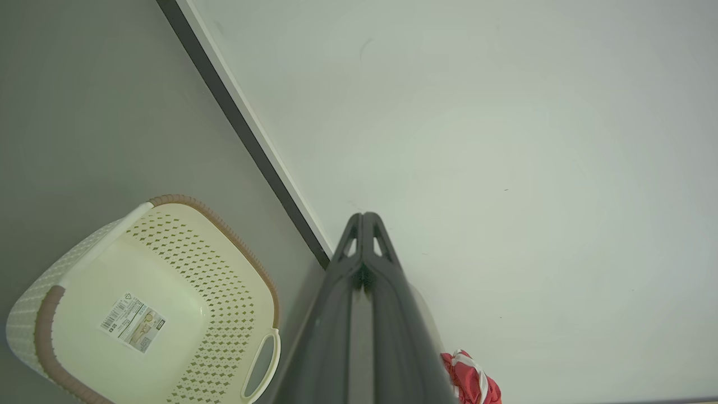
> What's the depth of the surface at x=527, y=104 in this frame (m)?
about 0.513 metres
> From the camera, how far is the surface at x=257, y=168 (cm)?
about 69.3 centimetres
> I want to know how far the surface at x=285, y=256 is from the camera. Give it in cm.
about 73.8 centimetres
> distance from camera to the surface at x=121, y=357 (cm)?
about 36.5 centimetres
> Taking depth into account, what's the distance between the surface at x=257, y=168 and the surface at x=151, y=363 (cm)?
about 45.6 centimetres
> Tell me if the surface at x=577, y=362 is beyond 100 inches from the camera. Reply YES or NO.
NO
